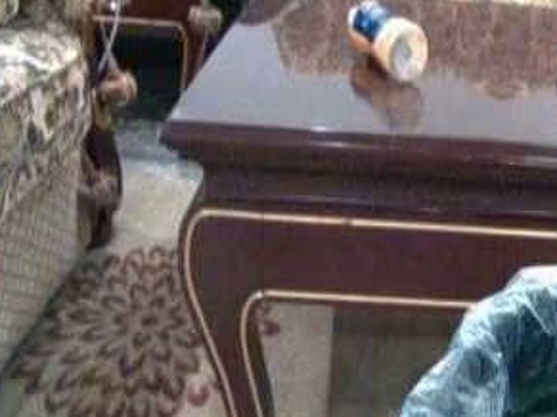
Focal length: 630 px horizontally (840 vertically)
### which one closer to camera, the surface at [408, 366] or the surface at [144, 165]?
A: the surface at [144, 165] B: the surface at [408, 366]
B: the surface at [408, 366]

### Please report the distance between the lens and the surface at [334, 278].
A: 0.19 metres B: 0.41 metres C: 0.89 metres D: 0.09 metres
C: 0.89 metres

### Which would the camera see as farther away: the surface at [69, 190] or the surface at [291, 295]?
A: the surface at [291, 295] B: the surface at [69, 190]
B: the surface at [69, 190]

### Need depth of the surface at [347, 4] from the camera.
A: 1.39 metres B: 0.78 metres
A: 1.39 metres

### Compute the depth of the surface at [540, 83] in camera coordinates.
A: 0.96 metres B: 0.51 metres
A: 0.96 metres

